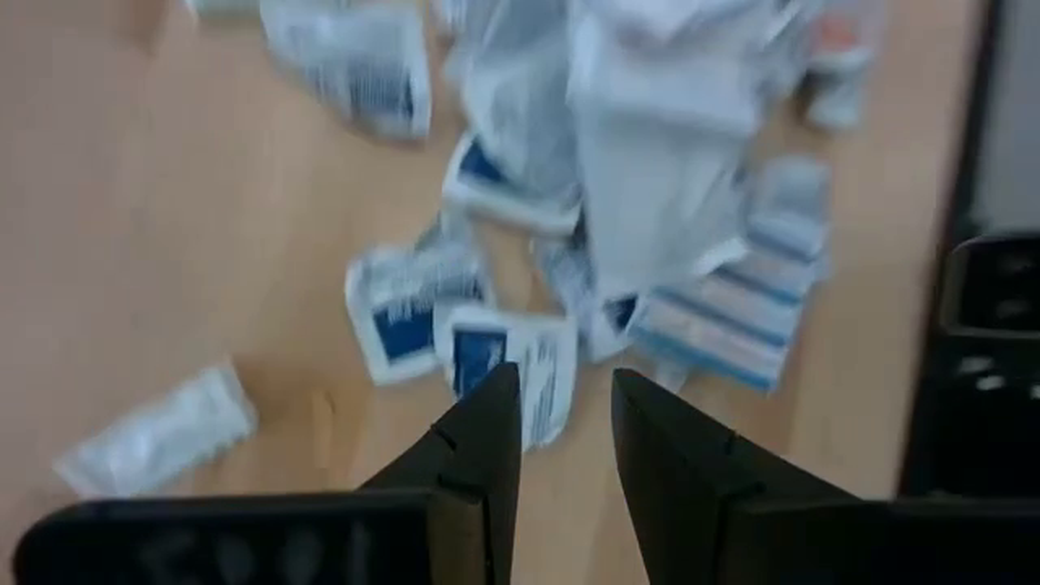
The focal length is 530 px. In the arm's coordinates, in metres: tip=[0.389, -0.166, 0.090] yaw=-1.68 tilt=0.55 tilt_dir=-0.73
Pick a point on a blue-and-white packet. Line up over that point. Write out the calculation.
Blue-and-white packet: at (548, 361)
Going straight down, the gripper lands at: (480, 372)
Gap right in the picture ≈ 0.022 m
Gap up in the picture ≈ 0.003 m
Picture right, in the arm's axes = (cos(yaw), sin(yaw)) = (cos(-1.68), sin(-1.68)) = (-0.109, -0.994)
Picture up, in the arm's axes = (-sin(yaw), cos(yaw)) = (0.994, -0.109)
Move = gap right × picture right + gap up × picture up = 0.022 × (-0.109, -0.994) + 0.003 × (0.994, -0.109) = (0.001, -0.022) m
New position = tip + move = (0.389, -0.166) + (0.001, -0.022) = (0.390, -0.188) m
Length of the move = √(0.001² + (-0.022)²) = 0.022 m
Lined up to begin with (within 0.02 m)? 0.022 ≥ 0.02, so no
